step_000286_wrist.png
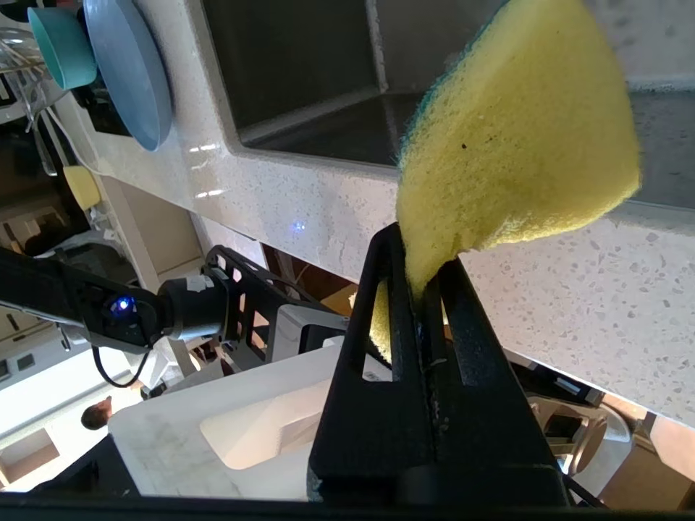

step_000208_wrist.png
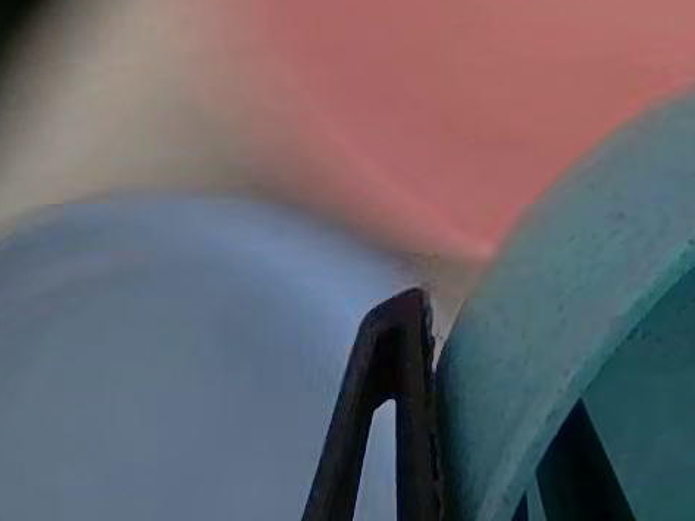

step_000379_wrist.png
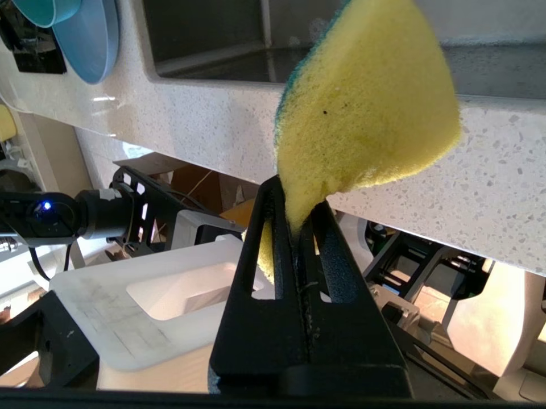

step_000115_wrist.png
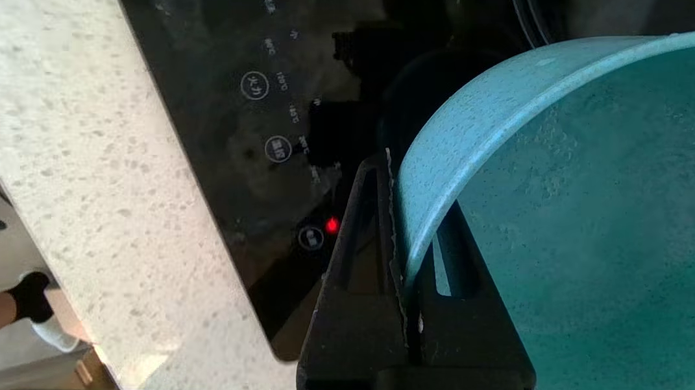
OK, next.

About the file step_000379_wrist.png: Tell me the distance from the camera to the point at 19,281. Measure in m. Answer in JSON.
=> {"estimate_m": 3.086}
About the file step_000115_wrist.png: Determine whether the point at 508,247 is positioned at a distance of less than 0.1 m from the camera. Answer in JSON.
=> {"estimate": false}
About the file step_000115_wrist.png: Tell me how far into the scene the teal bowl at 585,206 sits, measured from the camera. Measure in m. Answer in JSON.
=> {"estimate_m": 0.168}
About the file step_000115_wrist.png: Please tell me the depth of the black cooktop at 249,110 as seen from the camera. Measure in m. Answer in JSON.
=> {"estimate_m": 0.222}
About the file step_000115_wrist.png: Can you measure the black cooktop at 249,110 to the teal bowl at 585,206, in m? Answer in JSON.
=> {"estimate_m": 0.165}
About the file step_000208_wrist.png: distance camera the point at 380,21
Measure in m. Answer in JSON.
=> {"estimate_m": 0.322}
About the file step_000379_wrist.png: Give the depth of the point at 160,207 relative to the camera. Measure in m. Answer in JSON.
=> {"estimate_m": 0.609}
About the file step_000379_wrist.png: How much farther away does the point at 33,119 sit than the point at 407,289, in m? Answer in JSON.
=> {"estimate_m": 0.216}
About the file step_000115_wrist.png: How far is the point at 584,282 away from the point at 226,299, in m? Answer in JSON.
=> {"estimate_m": 0.196}
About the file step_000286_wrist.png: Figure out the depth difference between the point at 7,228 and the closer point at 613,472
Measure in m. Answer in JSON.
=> {"estimate_m": 0.197}
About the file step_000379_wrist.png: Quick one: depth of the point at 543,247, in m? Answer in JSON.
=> {"estimate_m": 0.226}
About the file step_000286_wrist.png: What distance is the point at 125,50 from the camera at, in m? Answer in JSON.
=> {"estimate_m": 0.563}
